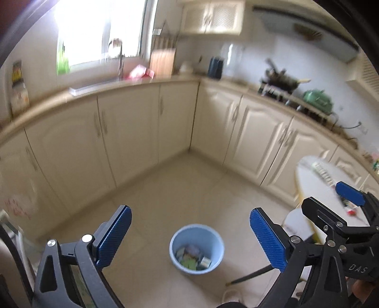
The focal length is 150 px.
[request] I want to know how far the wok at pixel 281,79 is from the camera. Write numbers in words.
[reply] Eighty-two centimetres
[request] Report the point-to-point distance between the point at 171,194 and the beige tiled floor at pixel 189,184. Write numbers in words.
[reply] Eighteen centimetres
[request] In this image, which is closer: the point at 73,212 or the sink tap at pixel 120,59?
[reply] The point at 73,212
